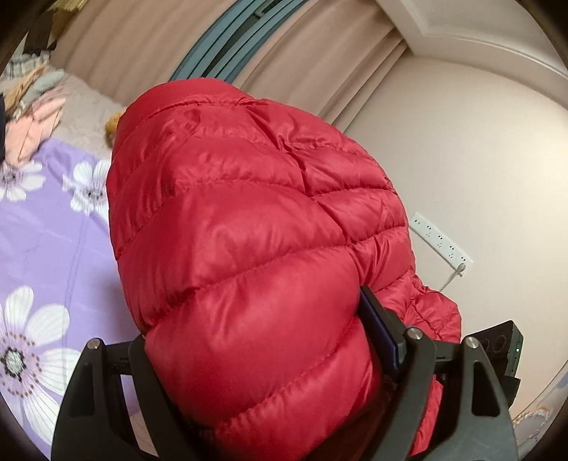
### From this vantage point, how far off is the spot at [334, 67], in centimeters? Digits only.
116.4

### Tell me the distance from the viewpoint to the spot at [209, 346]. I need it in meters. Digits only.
0.048

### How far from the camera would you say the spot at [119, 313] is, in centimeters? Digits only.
23.6

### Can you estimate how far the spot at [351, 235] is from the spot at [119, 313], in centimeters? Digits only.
33.1

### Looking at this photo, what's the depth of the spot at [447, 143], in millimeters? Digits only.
853

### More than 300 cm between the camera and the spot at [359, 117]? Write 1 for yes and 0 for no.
0

